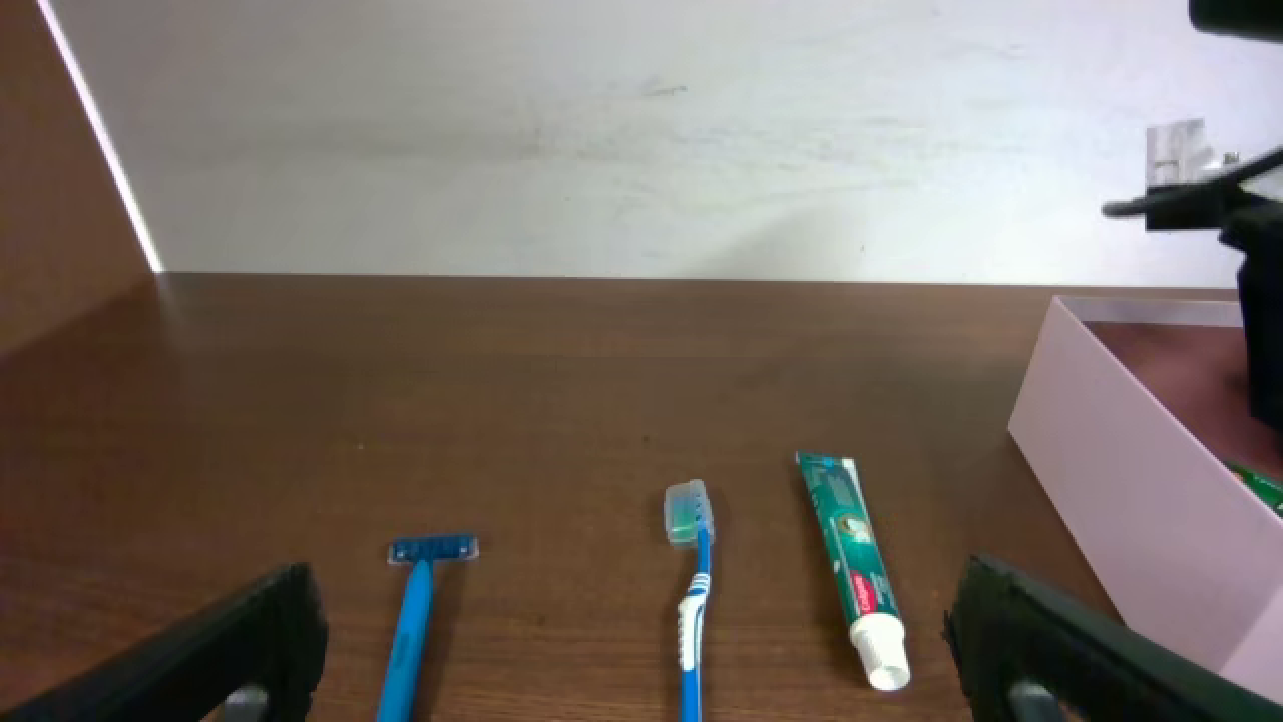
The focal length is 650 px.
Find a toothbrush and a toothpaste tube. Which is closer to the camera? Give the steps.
Toothbrush: at (688, 510), depth: about 34.2 cm
Toothpaste tube: at (875, 628), depth: about 26.6 cm
Comparison: 26.6 < 34.2
Closer to the camera: toothpaste tube
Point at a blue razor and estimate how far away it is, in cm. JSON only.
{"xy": [421, 550], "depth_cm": 32.6}
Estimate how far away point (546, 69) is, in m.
0.548
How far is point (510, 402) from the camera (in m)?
0.451
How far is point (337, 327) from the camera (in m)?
0.553
